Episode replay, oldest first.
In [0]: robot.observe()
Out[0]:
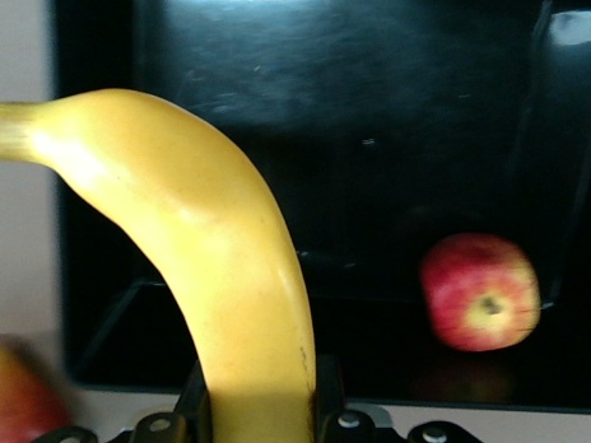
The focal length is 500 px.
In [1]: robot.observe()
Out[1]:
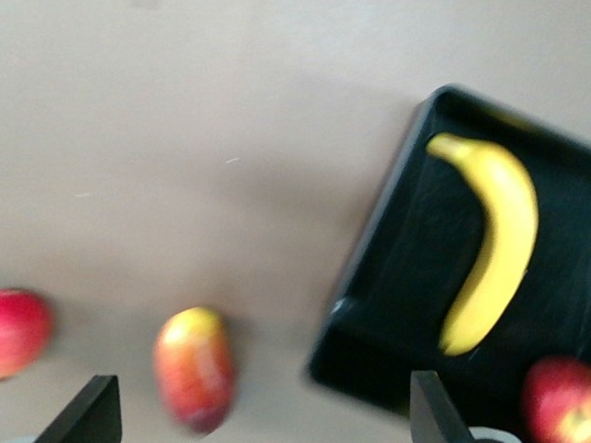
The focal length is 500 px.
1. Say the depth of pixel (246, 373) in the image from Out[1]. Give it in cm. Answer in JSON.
{"result_cm": 49.1}
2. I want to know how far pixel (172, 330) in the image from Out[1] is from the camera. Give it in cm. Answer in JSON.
{"result_cm": 44.8}
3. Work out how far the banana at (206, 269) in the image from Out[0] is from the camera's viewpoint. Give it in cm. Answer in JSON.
{"result_cm": 12.3}
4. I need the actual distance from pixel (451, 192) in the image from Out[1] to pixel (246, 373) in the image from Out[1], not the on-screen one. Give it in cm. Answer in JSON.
{"result_cm": 26.1}
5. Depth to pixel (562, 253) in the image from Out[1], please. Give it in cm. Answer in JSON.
{"result_cm": 44.0}
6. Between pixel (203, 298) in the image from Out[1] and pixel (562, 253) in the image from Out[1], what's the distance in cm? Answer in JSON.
{"result_cm": 33.2}
